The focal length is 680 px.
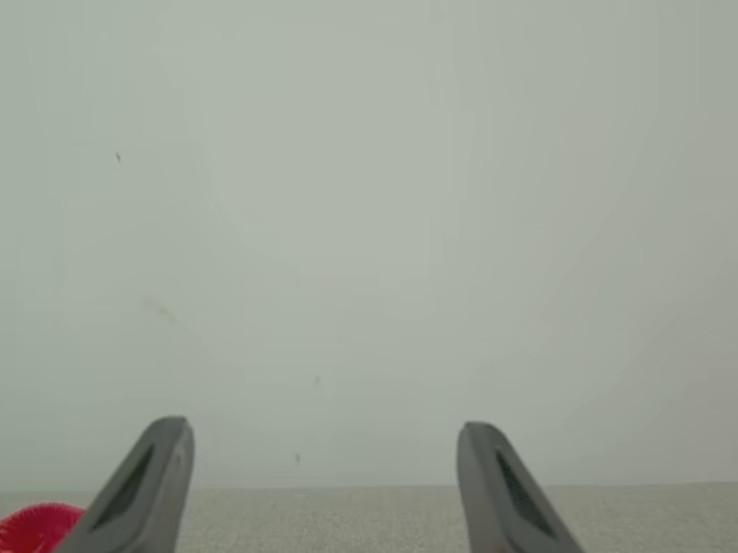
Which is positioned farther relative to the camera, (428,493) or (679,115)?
(679,115)

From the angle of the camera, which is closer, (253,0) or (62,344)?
(253,0)

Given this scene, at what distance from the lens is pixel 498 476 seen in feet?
0.302

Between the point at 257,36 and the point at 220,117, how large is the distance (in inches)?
3.11

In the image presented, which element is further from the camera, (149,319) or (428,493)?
(149,319)

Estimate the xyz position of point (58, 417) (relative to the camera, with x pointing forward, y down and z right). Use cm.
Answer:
(71.5, 15.4, -34.0)

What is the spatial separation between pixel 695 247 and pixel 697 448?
20.8 cm

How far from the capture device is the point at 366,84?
62.9 cm

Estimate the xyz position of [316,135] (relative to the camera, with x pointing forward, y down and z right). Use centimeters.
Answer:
(64.0, -12.8, -5.0)

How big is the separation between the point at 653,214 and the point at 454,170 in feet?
0.606

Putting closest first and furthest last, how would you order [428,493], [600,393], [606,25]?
[428,493] → [606,25] → [600,393]

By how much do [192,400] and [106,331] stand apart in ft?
0.373

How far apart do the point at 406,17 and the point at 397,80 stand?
52 millimetres

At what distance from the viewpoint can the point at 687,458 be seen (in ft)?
2.278

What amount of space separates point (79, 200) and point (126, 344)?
151 millimetres

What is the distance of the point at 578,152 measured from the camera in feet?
2.070

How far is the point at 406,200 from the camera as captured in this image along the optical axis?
0.648 m

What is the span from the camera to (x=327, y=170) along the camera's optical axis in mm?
646

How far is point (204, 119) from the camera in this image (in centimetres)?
64.1

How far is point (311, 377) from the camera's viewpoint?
692 mm

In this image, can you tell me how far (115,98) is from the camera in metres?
0.641

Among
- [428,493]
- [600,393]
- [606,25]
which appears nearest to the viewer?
[428,493]

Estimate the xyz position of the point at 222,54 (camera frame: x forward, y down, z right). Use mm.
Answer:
(629, -200, -133)
